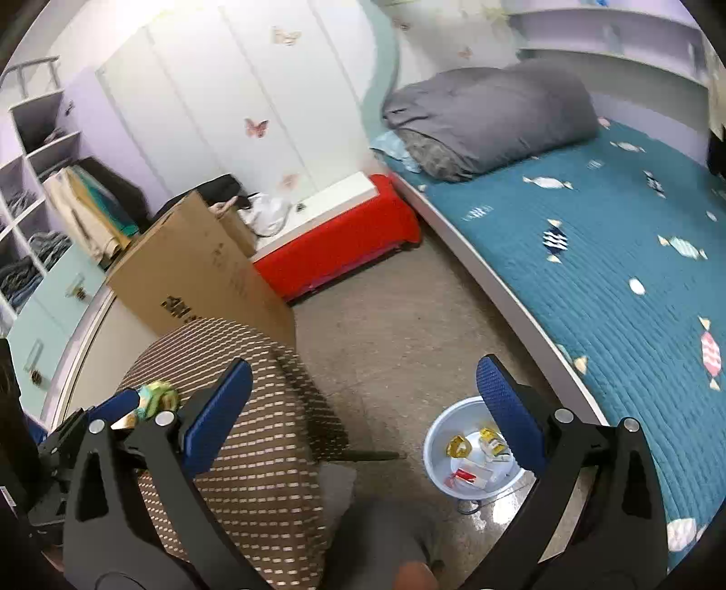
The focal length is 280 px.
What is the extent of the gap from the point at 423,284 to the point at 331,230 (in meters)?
0.49

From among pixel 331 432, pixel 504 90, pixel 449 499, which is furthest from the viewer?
pixel 504 90

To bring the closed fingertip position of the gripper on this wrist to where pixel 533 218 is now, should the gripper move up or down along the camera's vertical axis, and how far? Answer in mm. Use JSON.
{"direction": "up", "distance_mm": 207}

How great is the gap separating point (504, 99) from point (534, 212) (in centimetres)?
47.3

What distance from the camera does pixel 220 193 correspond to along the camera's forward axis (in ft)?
3.84

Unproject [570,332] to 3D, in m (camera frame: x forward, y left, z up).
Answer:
(0.414, -0.385, -0.098)

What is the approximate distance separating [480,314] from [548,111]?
2.776 feet

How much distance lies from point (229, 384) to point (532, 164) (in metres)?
1.09

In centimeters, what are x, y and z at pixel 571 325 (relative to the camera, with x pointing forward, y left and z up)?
(42.1, -39.4, -8.6)

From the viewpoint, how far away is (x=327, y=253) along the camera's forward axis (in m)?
1.32

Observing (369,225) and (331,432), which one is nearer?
(331,432)

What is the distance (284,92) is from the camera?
1124 millimetres

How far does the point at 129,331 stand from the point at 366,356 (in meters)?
1.00

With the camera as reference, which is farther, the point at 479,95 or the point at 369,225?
the point at 369,225

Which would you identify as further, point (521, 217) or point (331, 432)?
point (521, 217)

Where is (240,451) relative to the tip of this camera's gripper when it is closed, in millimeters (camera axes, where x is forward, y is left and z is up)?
(87, 122, -131)

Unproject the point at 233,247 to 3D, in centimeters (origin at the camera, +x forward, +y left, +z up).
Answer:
(112.0, 56.8, 14.4)

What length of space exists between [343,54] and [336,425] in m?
1.50

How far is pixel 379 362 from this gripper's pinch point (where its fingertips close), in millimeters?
972

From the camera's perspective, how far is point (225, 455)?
8.53 inches

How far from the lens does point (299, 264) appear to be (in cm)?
132.2

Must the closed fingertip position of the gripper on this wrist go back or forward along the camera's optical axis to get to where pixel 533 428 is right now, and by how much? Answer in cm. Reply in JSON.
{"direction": "back", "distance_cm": 6.6}

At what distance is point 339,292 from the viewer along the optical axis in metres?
1.43

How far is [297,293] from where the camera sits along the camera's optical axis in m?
1.42

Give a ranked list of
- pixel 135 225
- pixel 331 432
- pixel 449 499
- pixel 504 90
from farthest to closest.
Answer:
pixel 135 225, pixel 504 90, pixel 449 499, pixel 331 432

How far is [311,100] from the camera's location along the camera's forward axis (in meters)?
1.18

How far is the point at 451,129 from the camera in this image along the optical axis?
813mm
